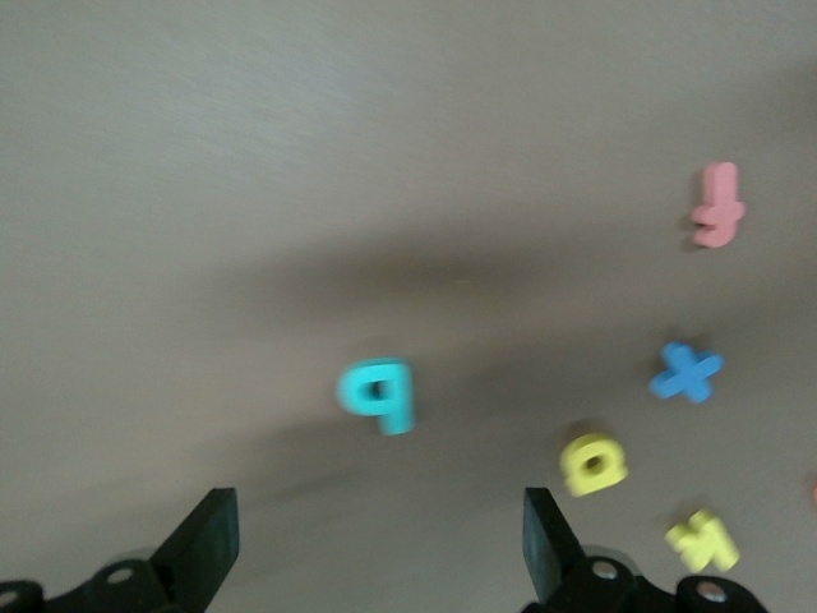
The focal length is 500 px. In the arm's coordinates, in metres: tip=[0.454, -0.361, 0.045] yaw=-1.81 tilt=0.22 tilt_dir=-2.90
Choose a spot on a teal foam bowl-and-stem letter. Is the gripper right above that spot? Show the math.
Teal foam bowl-and-stem letter: at (378, 393)
Spot straight below the gripper: (376, 426)
Gap right in the picture ≈ 0.002 m
Gap up in the picture ≈ 0.016 m
Picture right, in the arm's axes = (cos(yaw), sin(yaw)) = (cos(-1.81), sin(-1.81)) = (-0.237, -0.972)
Picture up, in the arm's axes = (-sin(yaw), cos(yaw)) = (0.972, -0.237)
Move = gap right × picture right + gap up × picture up = 0.002 × (-0.237, -0.972) + 0.016 × (0.972, -0.237) = (0.015, -0.006) m
Goal = tip + move = (0.454, -0.361) + (0.015, -0.006) = (0.469, -0.367) m
Distance to move = √(0.015² + (-0.006)²) = 0.016 m
Lined up (within 0.02 m)? 0.016 < 0.02, so yes
